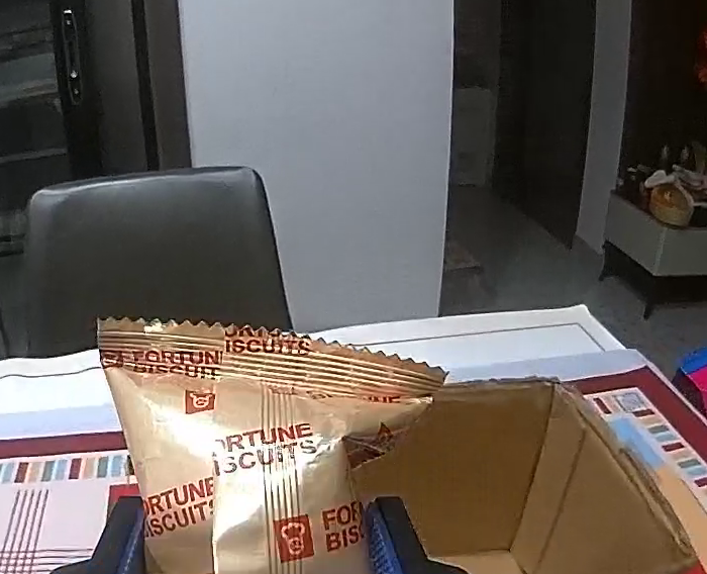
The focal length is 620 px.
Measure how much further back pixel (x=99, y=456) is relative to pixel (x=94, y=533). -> 7.8 centimeters.
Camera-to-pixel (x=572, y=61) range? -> 267.9 centimeters.
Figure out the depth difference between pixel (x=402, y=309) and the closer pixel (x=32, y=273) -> 74.5 centimeters.
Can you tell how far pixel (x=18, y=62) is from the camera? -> 118.6 centimeters.
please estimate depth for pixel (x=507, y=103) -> 337.2 centimeters.
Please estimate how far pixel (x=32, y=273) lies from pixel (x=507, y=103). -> 306.5 centimeters.
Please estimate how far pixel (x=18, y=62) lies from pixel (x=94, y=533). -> 119.0 centimeters.
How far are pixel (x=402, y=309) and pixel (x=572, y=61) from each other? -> 183.6 centimeters.
